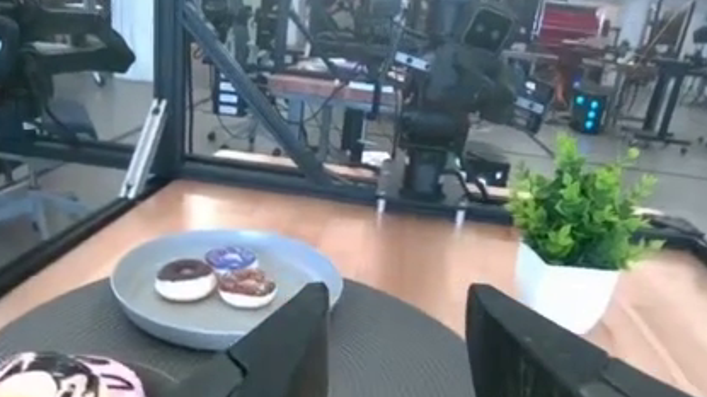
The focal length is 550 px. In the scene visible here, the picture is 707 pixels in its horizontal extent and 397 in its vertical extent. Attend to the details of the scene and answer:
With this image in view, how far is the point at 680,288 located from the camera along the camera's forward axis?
0.618m

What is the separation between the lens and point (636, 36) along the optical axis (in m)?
3.448

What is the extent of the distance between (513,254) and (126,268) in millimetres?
427

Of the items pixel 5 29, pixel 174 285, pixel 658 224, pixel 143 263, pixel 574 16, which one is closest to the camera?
pixel 174 285

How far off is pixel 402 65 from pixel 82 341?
0.403 meters

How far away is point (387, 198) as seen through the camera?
74.8cm

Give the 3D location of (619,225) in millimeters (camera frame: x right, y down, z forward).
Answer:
(211, 22, 446)

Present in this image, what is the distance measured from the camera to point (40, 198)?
2.662m

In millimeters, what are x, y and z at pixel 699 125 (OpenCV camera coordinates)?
(2185, -459, 3587)

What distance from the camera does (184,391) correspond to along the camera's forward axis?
6.4cm

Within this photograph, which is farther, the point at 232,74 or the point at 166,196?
the point at 232,74

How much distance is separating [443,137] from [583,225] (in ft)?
1.011

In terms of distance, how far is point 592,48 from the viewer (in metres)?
3.483

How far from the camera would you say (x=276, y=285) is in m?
0.492

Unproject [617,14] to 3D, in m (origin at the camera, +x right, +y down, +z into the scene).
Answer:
(1.580, -1.099, 3.425)

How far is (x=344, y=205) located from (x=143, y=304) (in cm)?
36.4

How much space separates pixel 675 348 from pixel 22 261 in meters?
0.581

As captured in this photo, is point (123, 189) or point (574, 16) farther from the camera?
point (574, 16)

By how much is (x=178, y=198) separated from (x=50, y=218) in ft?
6.936

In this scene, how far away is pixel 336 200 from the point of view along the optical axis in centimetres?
76.5

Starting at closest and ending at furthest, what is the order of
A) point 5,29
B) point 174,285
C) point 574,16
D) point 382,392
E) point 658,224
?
point 382,392 → point 174,285 → point 5,29 → point 658,224 → point 574,16

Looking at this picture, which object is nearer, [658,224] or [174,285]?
[174,285]

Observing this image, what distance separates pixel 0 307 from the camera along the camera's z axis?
16.48 inches
